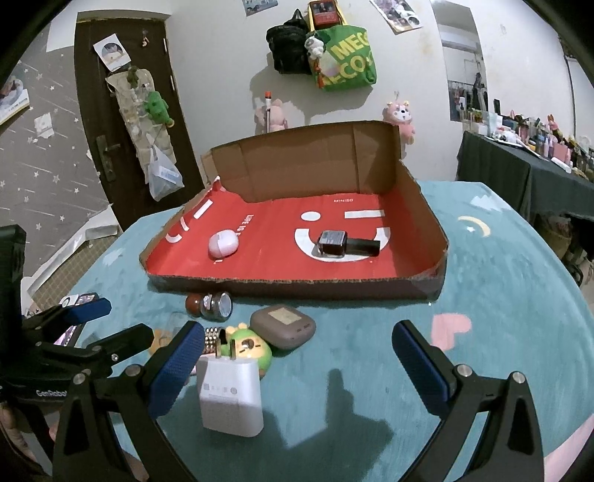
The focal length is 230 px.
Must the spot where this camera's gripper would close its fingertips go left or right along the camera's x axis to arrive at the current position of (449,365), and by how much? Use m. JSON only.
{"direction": "right", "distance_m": 0.055}

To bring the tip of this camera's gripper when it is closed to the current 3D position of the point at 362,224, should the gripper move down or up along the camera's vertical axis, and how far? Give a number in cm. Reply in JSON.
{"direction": "up", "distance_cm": 8.6}

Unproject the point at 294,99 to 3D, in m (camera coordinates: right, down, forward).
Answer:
(-0.021, -0.933, 1.106)

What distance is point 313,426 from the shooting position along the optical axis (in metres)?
0.134

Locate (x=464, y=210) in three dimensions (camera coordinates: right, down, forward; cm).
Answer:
(30.0, -8.5, 32.3)

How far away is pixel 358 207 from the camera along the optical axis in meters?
0.372

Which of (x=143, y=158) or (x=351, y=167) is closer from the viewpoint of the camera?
(x=351, y=167)

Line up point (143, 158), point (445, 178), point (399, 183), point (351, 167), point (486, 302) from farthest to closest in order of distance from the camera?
point (445, 178), point (143, 158), point (351, 167), point (399, 183), point (486, 302)

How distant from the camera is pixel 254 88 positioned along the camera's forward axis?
1.093m

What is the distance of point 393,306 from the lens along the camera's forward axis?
0.208 metres

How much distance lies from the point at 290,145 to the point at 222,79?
4.117ft

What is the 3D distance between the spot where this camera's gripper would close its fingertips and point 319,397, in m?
0.078

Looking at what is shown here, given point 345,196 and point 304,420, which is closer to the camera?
point 304,420

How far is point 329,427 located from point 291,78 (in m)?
1.466

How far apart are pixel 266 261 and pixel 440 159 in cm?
138.0

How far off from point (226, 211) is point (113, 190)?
944mm

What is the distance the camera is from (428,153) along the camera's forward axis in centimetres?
111.8

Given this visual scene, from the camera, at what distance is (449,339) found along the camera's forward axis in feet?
0.534

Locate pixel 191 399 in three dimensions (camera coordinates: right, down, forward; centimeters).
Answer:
(-9.5, 12.8, 16.0)

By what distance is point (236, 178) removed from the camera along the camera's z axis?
436 mm

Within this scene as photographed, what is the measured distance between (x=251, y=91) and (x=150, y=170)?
30.15 inches

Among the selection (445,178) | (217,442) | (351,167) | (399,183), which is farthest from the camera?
(445,178)

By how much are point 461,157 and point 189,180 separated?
1836mm

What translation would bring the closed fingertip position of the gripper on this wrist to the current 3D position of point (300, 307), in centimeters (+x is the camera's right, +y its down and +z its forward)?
(0.1, 1.5, 10.0)

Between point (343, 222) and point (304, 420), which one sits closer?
point (304, 420)

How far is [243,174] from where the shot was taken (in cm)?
42.9

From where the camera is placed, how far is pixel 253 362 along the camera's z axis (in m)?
0.141
